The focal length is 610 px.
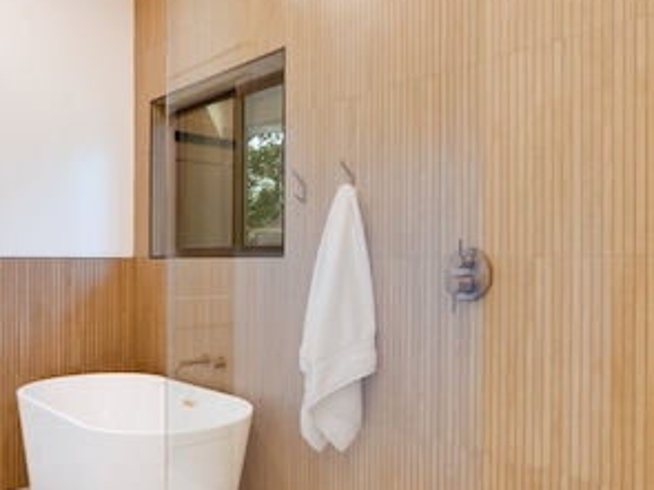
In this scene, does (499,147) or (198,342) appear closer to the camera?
(499,147)

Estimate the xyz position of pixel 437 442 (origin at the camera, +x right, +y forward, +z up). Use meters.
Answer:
(0.34, 1.89, -0.61)

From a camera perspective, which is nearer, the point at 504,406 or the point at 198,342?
the point at 504,406

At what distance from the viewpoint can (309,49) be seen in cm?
226

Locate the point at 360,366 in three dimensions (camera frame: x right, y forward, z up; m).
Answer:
(0.11, 2.03, -0.41)

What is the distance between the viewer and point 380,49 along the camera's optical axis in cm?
205

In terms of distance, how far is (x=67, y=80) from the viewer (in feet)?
10.6

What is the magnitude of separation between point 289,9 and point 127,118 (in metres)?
1.52

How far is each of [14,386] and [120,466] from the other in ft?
3.80

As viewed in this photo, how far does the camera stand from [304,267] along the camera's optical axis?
7.24ft

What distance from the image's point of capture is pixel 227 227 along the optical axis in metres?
2.44

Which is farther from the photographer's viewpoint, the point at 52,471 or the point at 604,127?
the point at 52,471

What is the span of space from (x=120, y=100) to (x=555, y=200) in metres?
2.63

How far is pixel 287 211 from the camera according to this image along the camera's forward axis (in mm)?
2272

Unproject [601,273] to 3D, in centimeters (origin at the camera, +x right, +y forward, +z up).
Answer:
(67, 153, -7)

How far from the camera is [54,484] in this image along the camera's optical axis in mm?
2398

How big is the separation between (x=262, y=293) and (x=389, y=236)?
577 mm

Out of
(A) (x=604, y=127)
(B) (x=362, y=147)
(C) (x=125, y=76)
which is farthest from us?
(C) (x=125, y=76)

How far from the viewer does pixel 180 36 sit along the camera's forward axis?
2.60 metres

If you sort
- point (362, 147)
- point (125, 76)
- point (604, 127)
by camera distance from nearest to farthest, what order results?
1. point (604, 127)
2. point (362, 147)
3. point (125, 76)

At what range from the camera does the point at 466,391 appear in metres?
1.82

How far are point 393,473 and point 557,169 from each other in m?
1.10

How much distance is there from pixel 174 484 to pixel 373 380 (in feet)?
2.67
